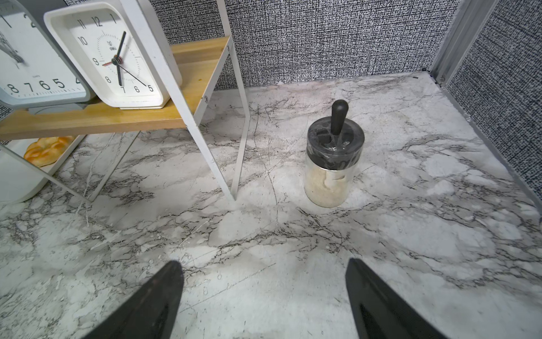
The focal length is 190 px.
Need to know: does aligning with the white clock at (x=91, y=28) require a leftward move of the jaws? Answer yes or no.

yes

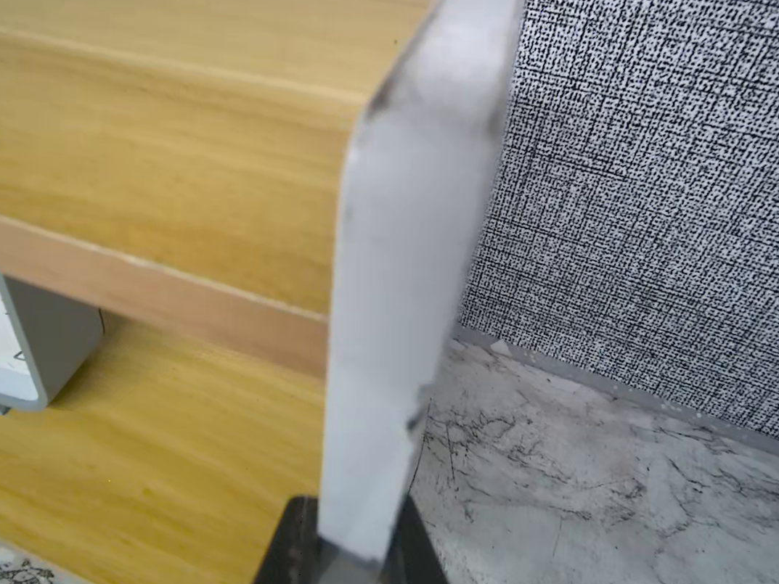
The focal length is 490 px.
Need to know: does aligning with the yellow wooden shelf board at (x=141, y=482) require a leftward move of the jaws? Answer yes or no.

yes

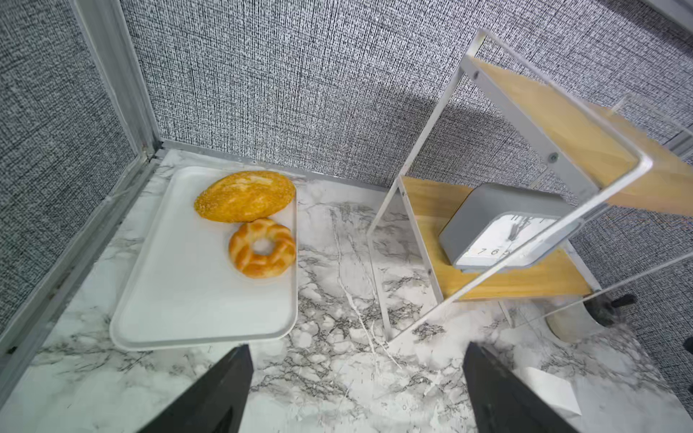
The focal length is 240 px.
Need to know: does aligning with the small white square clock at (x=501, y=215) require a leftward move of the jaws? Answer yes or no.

no

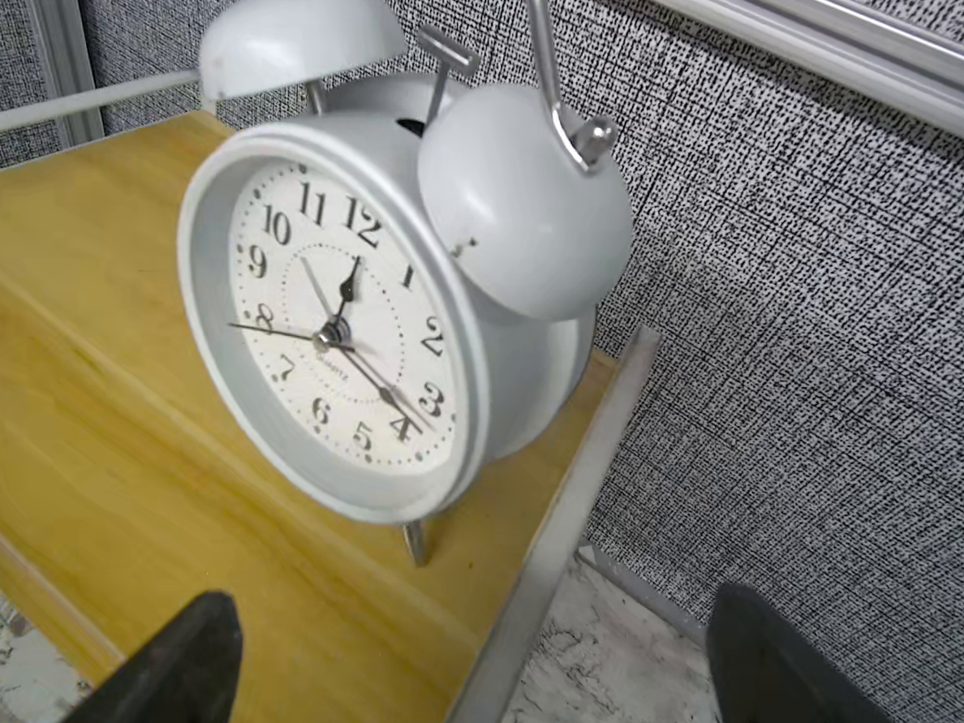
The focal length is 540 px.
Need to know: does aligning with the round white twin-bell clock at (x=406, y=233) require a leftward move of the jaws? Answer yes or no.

yes

